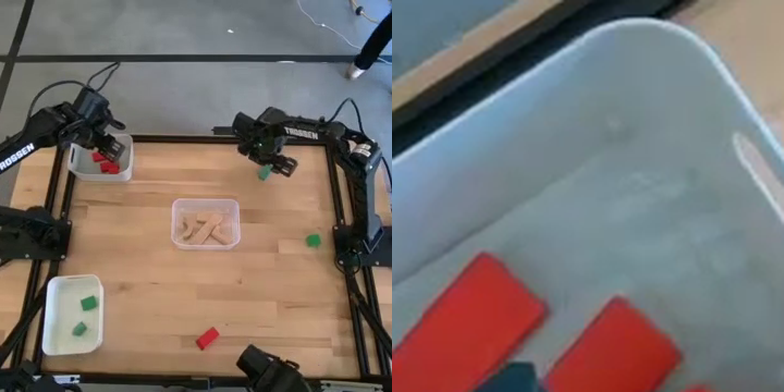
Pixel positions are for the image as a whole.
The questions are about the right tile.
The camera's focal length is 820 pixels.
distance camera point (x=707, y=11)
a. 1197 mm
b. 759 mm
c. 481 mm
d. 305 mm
d.
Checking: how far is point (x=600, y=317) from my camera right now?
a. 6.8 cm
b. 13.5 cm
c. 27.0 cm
c.
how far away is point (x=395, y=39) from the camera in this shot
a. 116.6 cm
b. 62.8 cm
a.
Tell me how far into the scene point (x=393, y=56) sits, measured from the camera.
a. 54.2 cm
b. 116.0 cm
b.
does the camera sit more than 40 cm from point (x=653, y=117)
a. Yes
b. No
b.
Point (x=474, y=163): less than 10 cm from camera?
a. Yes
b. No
b.
